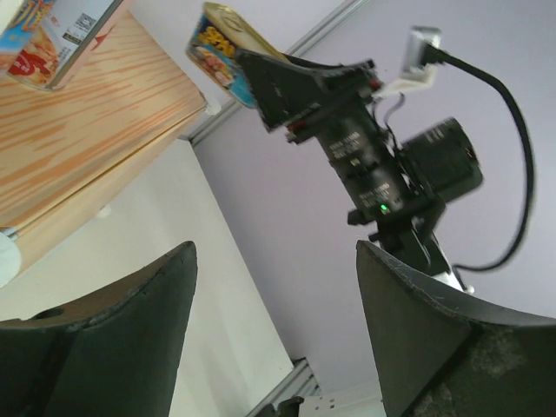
Input: The tin at 26,21: still ahead of the fingertips after they advance 4 centimetres in the direction they face? Write 1 for yes and 0 for no.
Output: 1
Input: Determine whether the can at 222,32 is positioned to the right of the gripper in the frame. Write 1 for yes and 0 for no.
Output: 0
Input: Ignoring left-right and up-down, how far ahead of the fingers along the gripper's axis is the can at 222,32? Reply in plain English.
Output: Moving straight along its axis, the tool tip reaches the level of the can at 222,32 after 24.7 centimetres.
Input: In image terms, is the tin at 26,21 left of the end effector? Write 1 for yes and 0 for no.
Output: 1
